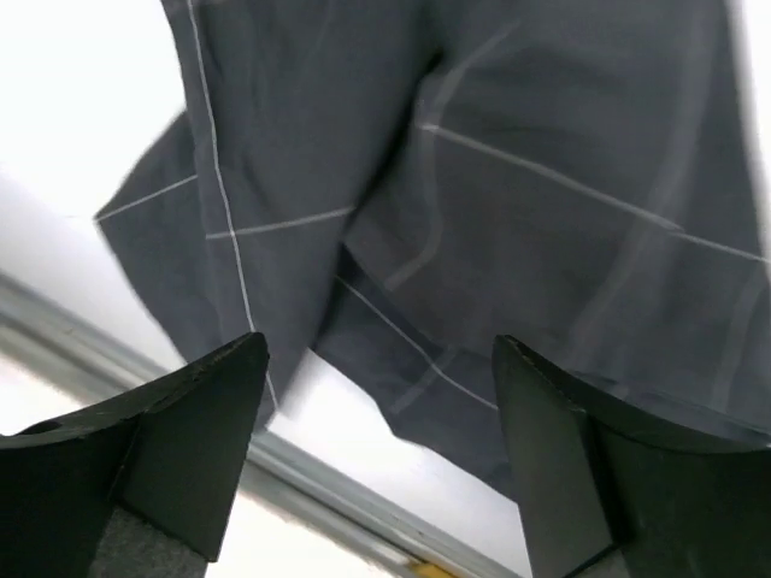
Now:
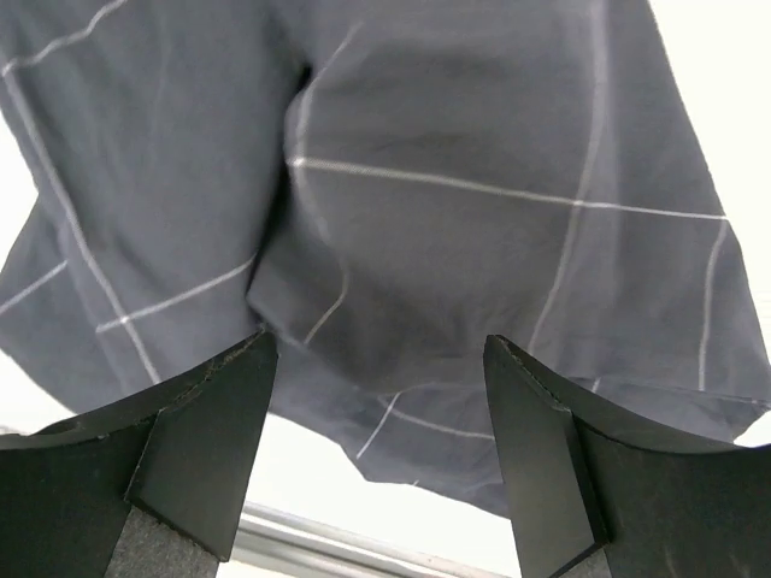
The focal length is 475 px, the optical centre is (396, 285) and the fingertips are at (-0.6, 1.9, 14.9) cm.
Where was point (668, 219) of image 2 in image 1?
[716, 251]
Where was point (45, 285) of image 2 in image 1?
[162, 197]
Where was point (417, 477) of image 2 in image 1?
[440, 442]
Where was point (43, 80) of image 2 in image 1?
[218, 15]
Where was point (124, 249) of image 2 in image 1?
[248, 173]
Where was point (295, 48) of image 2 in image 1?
[436, 36]
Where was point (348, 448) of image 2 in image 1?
[383, 402]
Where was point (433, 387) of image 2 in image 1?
[480, 356]
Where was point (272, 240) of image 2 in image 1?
[375, 192]
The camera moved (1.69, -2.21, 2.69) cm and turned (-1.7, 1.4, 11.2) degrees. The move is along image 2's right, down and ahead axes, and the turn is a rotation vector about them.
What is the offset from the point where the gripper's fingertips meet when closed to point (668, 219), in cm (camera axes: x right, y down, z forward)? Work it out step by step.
Same point in image 1: (716, 251)
Lens distortion: small
Corrected for the turn = (716, 251) rotated by (1.7, -1.4, -11.2) degrees = (687, 178)
Parallax in y = 178 − 219 = -41 px
Pixels from centre = 178 − 285 = -107 px
Depth = (focal length × move down − pixels from centre × move ahead) ÷ parallax = (475 × (-2.21) − (-107) × 2.69) ÷ (-41) = (-1049.75 − (-287.83)) ÷ (-41) = -761.92 ÷ (-41) = 18.6 cm
Right of the camera = (x − centre x) × depth ÷ focal length = (668 − 396) × 18.6 ÷ 475 = 10.7 cm
Down from the camera = (y − centre y) × depth ÷ focal length = (219 − 285) × 18.6 ÷ 475 = -2.6 cm
From the fingertips = (right, down, depth) − fingertips = (10.7, -2.6, 18.6) − (-0.6, 1.9, 14.9) = (11.3, -4.5, 3.7) cm
Would closing now pinch that exact spot? no
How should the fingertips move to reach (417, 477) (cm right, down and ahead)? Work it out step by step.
Same point in image 1: (440, 442)
Lens distortion: small
Corrected for the turn = (440, 442) rotated by (1.7, -1.4, -11.2) degrees = (456, 416)
Parallax in y = 416 − 477 = -61 px
Pixels from centre = 416 − 285 = 131 px
Depth = (focal length × move down − pixels from centre × move ahead) ÷ parallax = (475 × (-2.21) − 131 × 2.69) ÷ (-61) = (-1049.75 − 352.39) ÷ (-61) = -1402.14 ÷ (-61) = 23.0 cm
Right of the camera = (x − centre x) × depth ÷ focal length = (417 − 396) × 23.0 ÷ 475 = 1.0 cm
Down from the camera = (y − centre y) × depth ÷ focal length = (477 − 285) × 23.0 ÷ 475 = 9.3 cm
From the fingertips = (right, down, depth) − fingertips = (1.0, 9.3, 23.0) − (-0.6, 1.9, 14.9) = (1.6, 7.4, 8.1) cm
Would closing now pinch that exact spot? no
